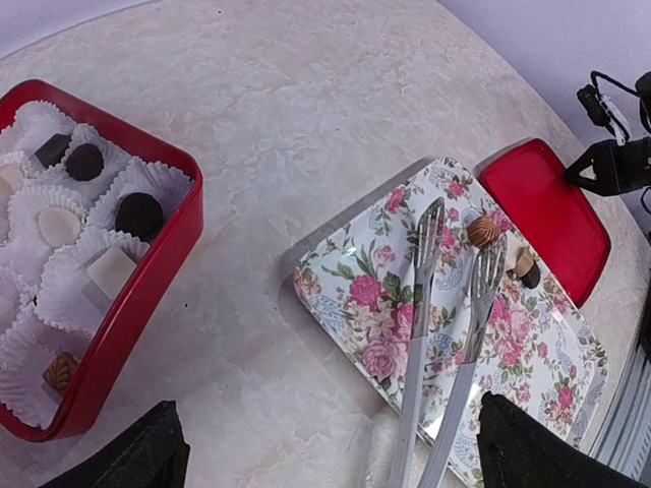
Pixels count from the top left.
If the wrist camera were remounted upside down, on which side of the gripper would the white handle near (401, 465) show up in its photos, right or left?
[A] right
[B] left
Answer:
[B]
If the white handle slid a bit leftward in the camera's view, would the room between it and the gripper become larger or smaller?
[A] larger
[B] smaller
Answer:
[B]
